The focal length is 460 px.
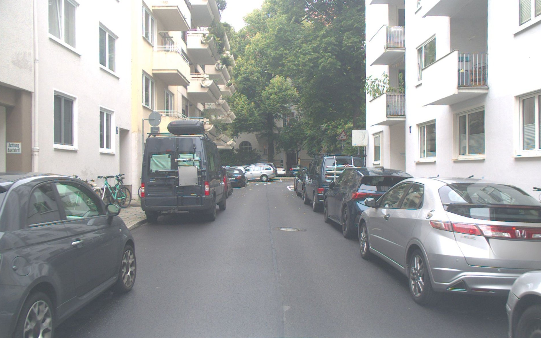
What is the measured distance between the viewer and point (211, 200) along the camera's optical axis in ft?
41.7

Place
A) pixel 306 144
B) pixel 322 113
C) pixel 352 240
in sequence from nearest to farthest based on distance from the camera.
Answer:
pixel 352 240 < pixel 322 113 < pixel 306 144

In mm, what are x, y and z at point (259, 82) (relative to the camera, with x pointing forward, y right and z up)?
(57942, -1399, 10353)

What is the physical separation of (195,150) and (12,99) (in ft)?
14.7

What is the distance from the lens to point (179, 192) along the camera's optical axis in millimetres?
12636

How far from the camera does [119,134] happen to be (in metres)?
17.5

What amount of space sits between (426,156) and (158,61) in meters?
12.6

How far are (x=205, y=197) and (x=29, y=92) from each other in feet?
16.3

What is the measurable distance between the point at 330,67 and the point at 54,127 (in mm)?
19512

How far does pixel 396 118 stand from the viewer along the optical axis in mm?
18618

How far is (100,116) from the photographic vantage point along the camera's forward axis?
15.6 metres

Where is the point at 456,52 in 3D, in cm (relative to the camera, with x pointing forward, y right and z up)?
(1184, 478, 286)

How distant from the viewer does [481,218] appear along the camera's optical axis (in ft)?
16.5

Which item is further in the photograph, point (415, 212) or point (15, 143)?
point (15, 143)

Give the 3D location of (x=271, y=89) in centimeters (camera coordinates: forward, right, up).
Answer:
(5662, 14, 925)

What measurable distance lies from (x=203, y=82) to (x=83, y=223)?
26.8 metres

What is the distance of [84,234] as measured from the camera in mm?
4518

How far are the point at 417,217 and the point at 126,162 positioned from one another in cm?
1519

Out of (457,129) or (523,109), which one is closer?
(523,109)

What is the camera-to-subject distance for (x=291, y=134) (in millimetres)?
59018

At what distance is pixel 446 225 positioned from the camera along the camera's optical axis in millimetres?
5228

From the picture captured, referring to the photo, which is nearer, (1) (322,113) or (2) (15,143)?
(2) (15,143)

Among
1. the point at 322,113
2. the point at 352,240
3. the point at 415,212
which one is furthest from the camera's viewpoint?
the point at 322,113
